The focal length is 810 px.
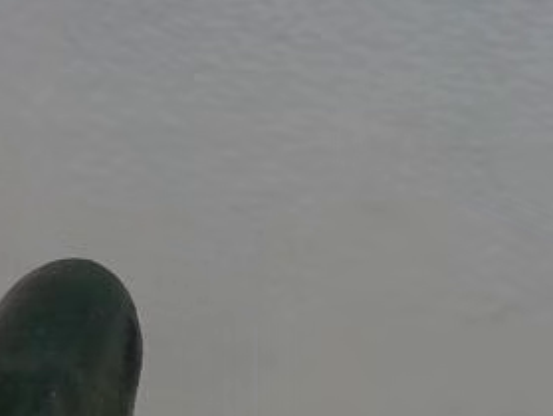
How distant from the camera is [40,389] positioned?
0.231ft

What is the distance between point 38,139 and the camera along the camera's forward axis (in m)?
0.275

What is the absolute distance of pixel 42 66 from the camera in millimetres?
261

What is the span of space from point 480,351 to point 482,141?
10.8cm

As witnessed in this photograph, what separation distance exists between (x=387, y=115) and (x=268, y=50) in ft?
0.163

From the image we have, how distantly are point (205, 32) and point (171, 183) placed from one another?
5.6 centimetres

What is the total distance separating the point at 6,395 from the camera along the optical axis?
69 mm

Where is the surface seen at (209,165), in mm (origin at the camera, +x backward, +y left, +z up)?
(-288, 24, 14)

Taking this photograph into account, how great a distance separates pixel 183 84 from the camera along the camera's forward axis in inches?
10.68

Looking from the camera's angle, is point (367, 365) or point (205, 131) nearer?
point (205, 131)

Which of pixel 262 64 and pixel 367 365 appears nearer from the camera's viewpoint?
pixel 262 64

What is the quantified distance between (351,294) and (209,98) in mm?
105

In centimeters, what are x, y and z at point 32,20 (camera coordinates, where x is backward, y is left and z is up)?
(-25.4, 7.5, 5.7)

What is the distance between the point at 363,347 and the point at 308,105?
0.118 m

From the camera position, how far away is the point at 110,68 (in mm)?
265

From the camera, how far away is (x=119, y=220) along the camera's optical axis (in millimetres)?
295

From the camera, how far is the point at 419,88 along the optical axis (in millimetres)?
284

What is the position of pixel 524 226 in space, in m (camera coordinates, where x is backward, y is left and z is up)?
(-0.323, -0.100, -0.008)

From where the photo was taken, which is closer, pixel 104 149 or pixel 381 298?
pixel 104 149

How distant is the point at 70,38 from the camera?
258mm
